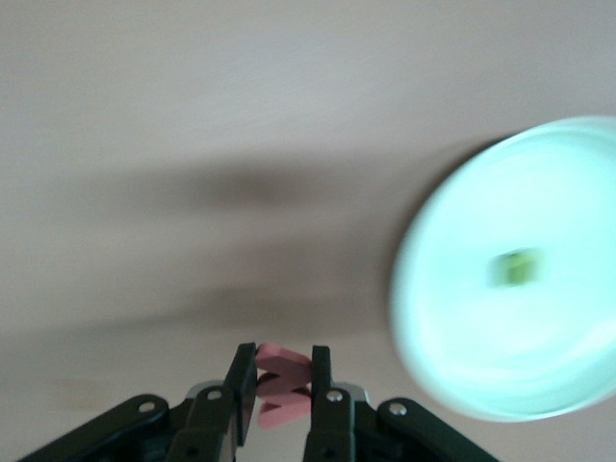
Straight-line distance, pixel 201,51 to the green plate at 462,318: 23.5 cm.
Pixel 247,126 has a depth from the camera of 22.0 cm.
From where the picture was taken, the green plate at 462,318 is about 25.4 cm away.
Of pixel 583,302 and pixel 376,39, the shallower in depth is pixel 376,39.
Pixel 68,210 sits 22.1 cm from the camera.
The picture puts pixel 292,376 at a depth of 14.8 cm.
